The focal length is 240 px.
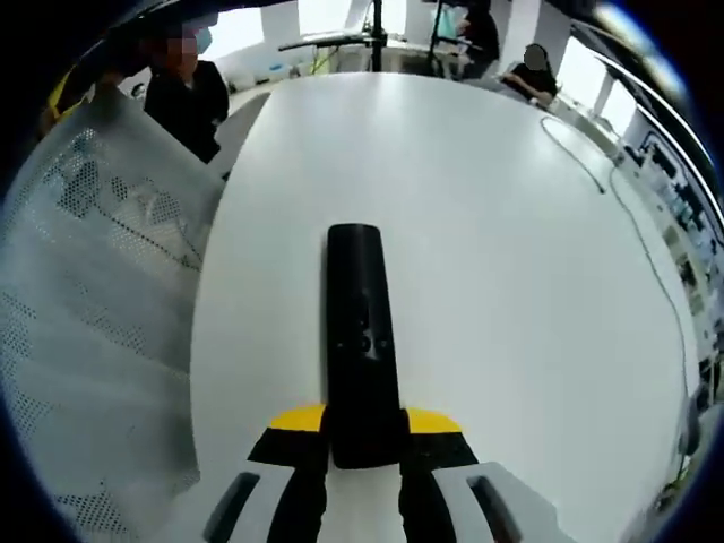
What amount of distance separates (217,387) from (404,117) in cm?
38.9

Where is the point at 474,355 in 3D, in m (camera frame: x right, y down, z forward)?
(0.072, 0.041, 0.139)

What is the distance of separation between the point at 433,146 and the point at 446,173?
0.194 feet

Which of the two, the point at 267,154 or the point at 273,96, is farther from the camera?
the point at 273,96

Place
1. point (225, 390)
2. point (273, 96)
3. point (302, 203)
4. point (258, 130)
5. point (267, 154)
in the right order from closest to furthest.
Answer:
point (225, 390) < point (302, 203) < point (267, 154) < point (258, 130) < point (273, 96)

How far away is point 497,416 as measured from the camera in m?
0.121

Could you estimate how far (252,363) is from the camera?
0.440 feet

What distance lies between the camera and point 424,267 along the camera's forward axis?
0.166 m

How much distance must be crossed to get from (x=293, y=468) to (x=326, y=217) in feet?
0.563

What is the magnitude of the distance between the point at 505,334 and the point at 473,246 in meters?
0.074

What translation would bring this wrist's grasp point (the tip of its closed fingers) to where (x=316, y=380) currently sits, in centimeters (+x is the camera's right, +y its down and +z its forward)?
(-3.8, -0.4, 0.4)

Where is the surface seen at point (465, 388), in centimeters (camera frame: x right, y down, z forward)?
(6.4, 6.0, 13.0)

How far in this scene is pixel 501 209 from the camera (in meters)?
0.198

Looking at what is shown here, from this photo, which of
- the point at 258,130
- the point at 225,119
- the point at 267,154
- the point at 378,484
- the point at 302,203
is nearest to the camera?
the point at 378,484

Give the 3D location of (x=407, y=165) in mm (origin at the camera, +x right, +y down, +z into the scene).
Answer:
(47, -131, 220)

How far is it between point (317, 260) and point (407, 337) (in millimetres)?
81

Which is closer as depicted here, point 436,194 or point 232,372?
point 232,372

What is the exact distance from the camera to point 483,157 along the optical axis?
0.241 m

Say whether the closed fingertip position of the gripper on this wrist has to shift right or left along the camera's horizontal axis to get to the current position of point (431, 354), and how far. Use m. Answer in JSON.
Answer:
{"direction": "right", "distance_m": 0.031}

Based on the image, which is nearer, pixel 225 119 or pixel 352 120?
pixel 352 120

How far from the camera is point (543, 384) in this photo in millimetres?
128

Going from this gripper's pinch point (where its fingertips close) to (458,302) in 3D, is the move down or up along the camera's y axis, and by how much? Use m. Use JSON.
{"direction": "up", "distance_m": 0.048}

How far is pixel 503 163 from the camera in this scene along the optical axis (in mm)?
241

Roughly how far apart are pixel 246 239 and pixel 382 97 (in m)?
0.364

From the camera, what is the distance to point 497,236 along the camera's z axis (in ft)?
0.597

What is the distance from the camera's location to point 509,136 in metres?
0.289

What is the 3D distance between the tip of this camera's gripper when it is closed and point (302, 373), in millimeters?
47
